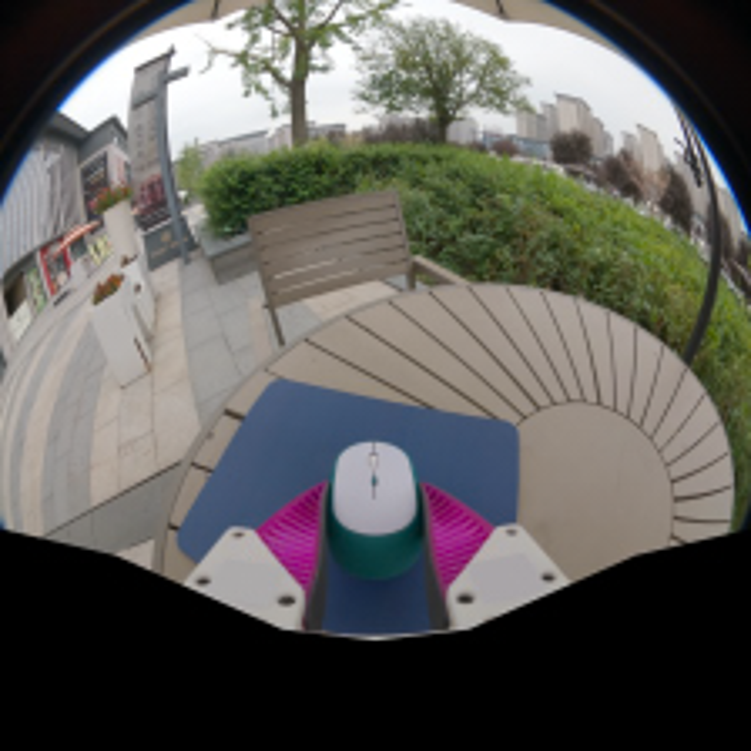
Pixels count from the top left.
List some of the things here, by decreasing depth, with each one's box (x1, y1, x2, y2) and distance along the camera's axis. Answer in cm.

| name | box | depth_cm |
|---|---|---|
| white planter | [121, 262, 154, 335] | 180.0 |
| brown slatted chair | [248, 191, 466, 345] | 76.7 |
| blue mouse pad | [178, 379, 520, 634] | 25.6 |

